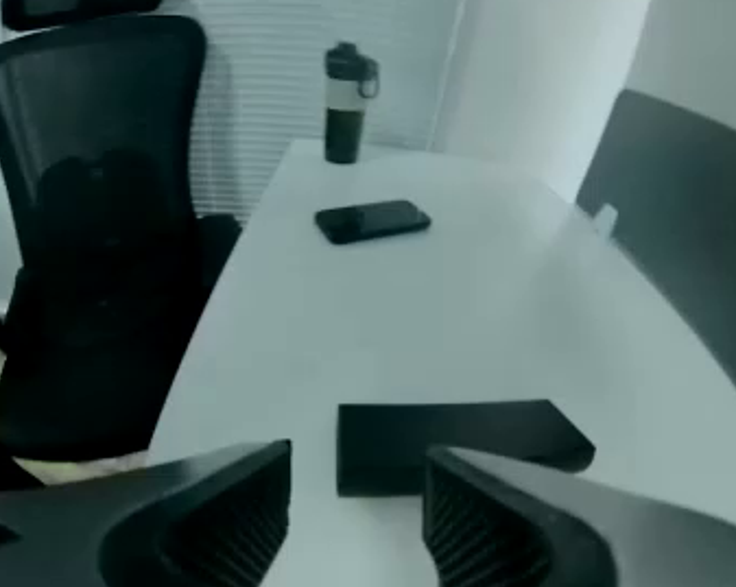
sensor-to-surface at x=470, y=356 distance	284 millimeters
real distance the surface at x=84, y=415 to the surface at x=590, y=31	1242 millimeters
est. distance the surface at x=647, y=439 to the surface at x=223, y=513	332 millimeters
the surface at x=70, y=88 camera distance	494 millimeters
the surface at x=647, y=439 range from camera	229 millimeters
excess range of the surface at x=590, y=31 relative to the surface at x=66, y=341	91 millimeters
estimated depth of the surface at x=84, y=415	374 millimeters
measured depth of the surface at x=223, y=513	64 millimeters
